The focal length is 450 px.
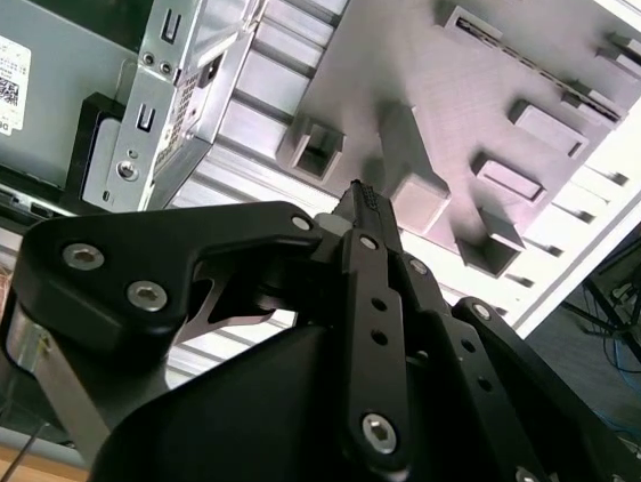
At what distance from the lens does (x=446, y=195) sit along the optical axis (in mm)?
221

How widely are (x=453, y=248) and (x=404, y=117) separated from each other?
141 mm

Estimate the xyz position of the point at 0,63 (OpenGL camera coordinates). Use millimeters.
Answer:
(-132, 73, -188)

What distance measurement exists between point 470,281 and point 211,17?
13.09 inches

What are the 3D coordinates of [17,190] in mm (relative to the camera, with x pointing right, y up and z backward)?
(-138, 23, -208)

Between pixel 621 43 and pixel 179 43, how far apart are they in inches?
11.14

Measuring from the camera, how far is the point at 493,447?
7.0cm

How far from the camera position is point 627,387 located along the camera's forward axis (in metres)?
1.634

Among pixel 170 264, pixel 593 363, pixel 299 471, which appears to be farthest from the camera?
pixel 593 363

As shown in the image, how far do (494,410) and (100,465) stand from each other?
0.063 meters

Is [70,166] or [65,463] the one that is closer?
[70,166]

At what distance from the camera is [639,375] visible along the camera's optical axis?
159.5cm

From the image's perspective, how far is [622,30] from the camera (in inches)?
11.73

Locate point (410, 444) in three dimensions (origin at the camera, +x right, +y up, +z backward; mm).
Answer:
(13, -30, -67)

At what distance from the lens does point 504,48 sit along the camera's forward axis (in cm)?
29.0

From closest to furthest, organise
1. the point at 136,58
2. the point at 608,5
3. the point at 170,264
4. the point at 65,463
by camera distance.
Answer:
the point at 170,264 → the point at 136,58 → the point at 608,5 → the point at 65,463

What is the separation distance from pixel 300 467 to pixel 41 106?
0.652 ft

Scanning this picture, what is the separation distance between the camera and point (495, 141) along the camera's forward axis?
34.4 centimetres

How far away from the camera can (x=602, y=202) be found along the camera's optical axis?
1.224 ft

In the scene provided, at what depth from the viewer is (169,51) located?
168 millimetres

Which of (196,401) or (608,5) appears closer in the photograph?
(196,401)

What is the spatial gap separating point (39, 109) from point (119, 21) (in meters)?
0.052

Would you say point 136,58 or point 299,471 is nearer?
point 299,471
